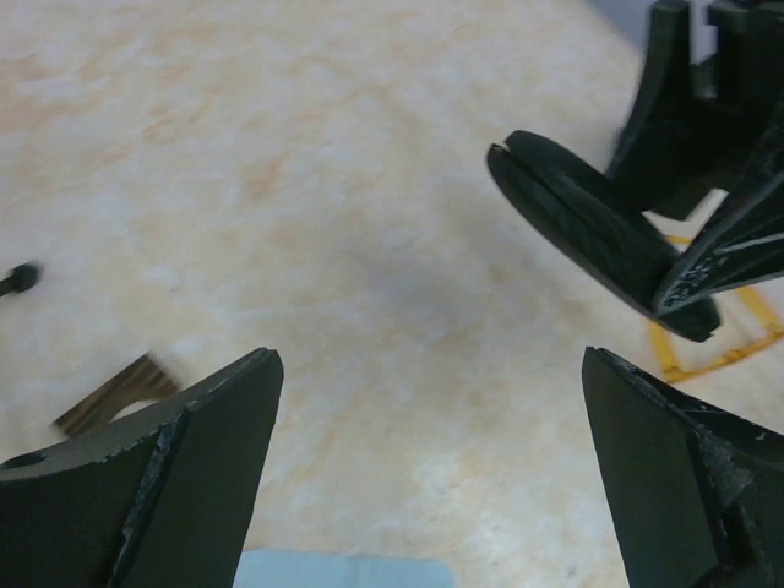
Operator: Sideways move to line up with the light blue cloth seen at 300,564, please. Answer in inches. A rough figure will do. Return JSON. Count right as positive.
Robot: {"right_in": -3}
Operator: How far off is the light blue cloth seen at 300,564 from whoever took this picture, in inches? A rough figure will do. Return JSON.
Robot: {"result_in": 12}
